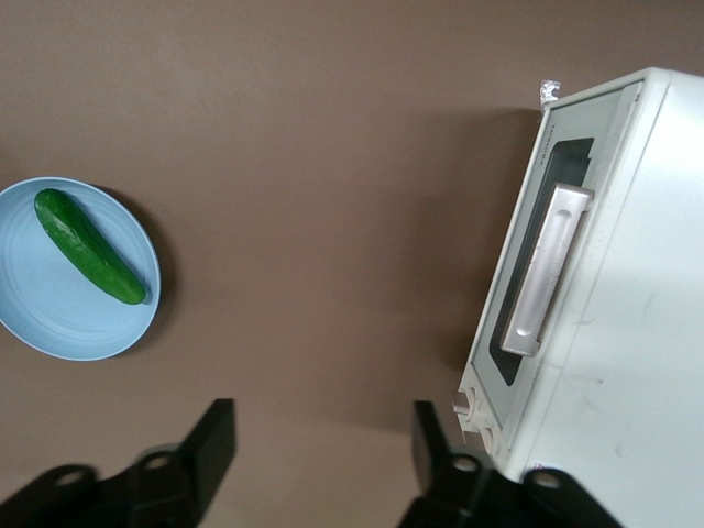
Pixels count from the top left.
Is the knobs seen at column 469, row 407 on the gripper's right or left side?
right
What is the projected distance from the fingertips to the knobs seen at column 469, row 407 along the approach direction?
approx. 0.279 m
